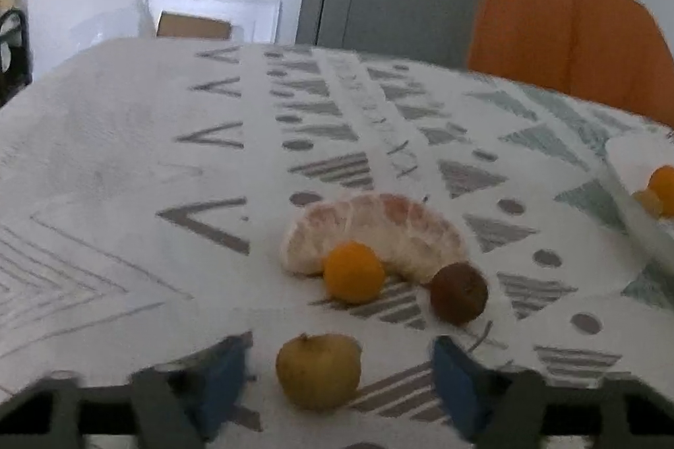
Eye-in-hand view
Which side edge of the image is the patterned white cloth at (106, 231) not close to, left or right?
right
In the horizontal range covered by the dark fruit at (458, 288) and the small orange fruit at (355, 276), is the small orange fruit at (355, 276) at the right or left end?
left
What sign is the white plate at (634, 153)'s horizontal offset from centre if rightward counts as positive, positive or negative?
positive
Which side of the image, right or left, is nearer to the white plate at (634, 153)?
right
